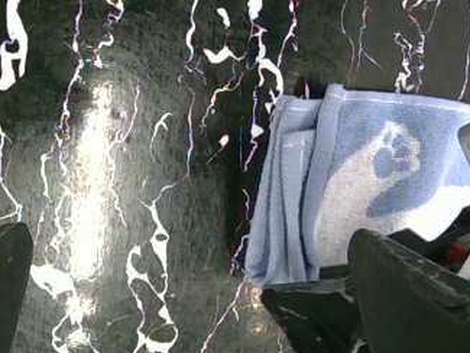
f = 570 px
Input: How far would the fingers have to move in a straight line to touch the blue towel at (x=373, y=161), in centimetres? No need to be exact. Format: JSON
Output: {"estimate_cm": 22}
